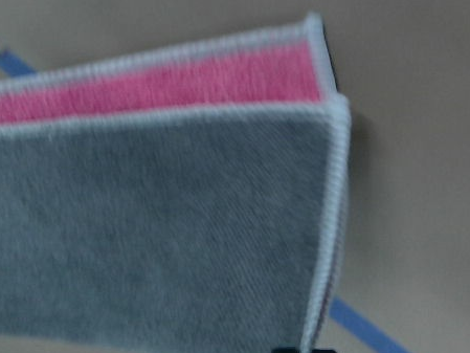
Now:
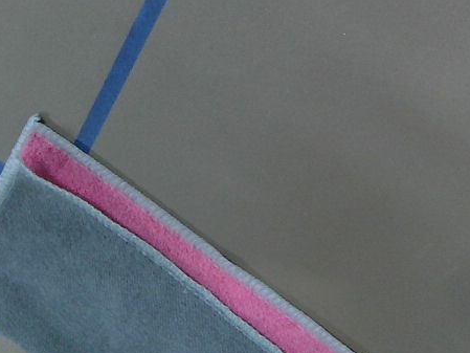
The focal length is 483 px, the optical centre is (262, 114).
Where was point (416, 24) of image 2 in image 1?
out of view
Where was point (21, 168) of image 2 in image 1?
out of view
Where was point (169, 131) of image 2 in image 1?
out of view
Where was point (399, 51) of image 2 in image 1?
out of view
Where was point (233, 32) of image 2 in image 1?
out of view
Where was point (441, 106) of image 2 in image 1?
out of view
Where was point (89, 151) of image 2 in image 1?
out of view
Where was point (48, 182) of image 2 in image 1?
out of view
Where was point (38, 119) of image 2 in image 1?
out of view
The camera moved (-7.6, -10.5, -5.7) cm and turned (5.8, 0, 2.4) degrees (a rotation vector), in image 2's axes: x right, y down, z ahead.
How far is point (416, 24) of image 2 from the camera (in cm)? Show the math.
Match in image 1: out of view, so can't triangulate
Depth ~ 21.8 cm
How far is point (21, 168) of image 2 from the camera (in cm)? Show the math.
Match in image 1: out of view, so can't triangulate
Depth ~ 27.1 cm
